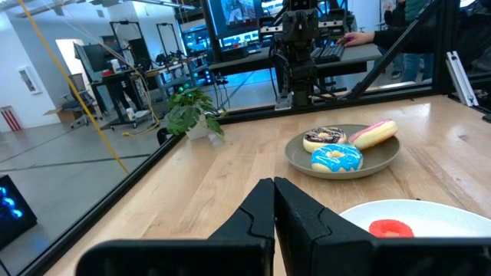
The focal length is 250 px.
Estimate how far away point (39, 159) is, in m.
3.622
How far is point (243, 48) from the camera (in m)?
1.346
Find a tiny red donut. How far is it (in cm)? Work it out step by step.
Pixel: (386, 228)
Edge pixels: (369, 228), (410, 228)
Apparent span = 410 - 369 = 41 px
Real span ≈ 4.1 cm
Depth = focal length × real span / apparent span = 250 × 4.1 / 41 = 25.0 cm
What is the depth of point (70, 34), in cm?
450.5
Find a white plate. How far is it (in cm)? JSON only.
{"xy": [435, 219], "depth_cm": 27.8}
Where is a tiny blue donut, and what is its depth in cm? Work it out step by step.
Pixel: (338, 157)
Edge pixels: (311, 158), (362, 158)
Apparent span = 362 - 311 = 51 px
Real span ≈ 8.2 cm
Depth = focal length × real span / apparent span = 250 × 8.2 / 51 = 40.2 cm
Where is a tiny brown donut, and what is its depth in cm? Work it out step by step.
Pixel: (323, 136)
Edge pixels: (303, 143), (344, 131)
Apparent span = √((344 - 303)² + (143 - 131)²) = 43 px
Real span ≈ 8.4 cm
Depth = focal length × real span / apparent span = 250 × 8.4 / 43 = 48.8 cm
